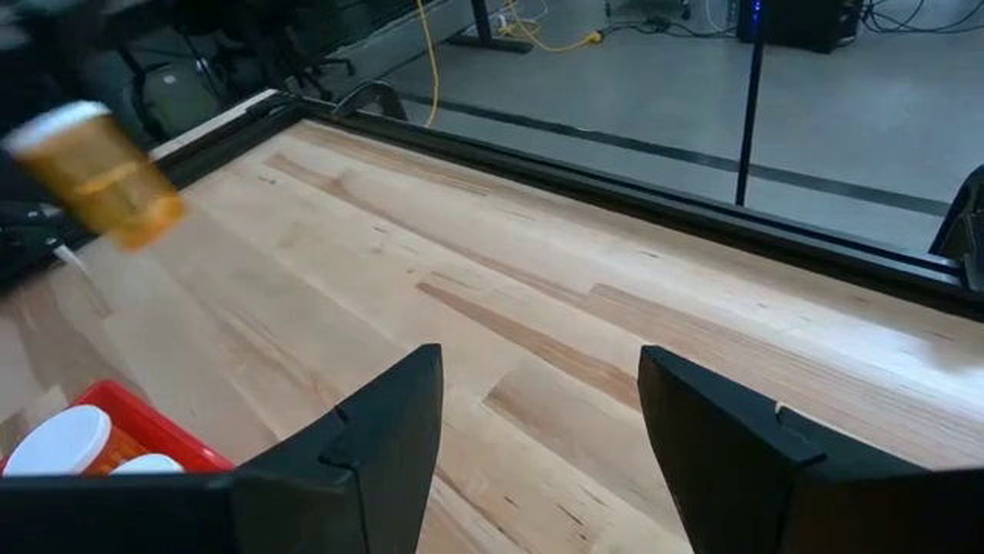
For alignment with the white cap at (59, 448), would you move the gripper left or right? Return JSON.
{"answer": "left"}
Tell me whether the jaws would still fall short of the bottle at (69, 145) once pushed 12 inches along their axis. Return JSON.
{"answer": false}
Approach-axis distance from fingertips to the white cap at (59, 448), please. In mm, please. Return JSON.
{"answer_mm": 98}
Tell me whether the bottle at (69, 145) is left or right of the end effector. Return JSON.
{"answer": "left"}
